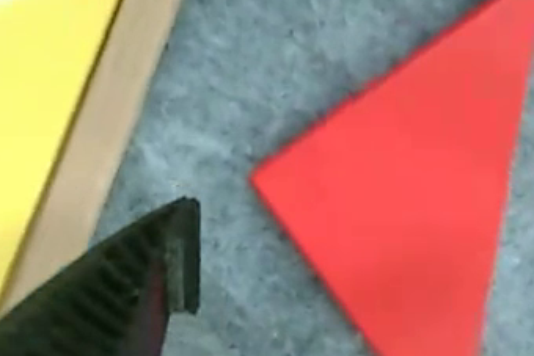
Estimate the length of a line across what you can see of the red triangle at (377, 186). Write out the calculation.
Real size ~ 4.7 cm
Edges: (259, 165), (503, 209)
Size in the image = sqrt((503 - 259)**2 + (209 - 165)**2) = 248 px
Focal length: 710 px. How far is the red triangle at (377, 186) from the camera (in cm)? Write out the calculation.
Depth = focal length * real size / size in the image = 710 * 4.7 / 248 = 13.5 cm
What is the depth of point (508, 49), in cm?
13.1
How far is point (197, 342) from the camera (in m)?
0.152
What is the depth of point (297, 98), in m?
0.142
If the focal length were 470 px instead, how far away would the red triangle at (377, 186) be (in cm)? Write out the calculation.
Depth = focal length * real size / size in the image = 470 * 4.7 / 248 = 8.9 cm
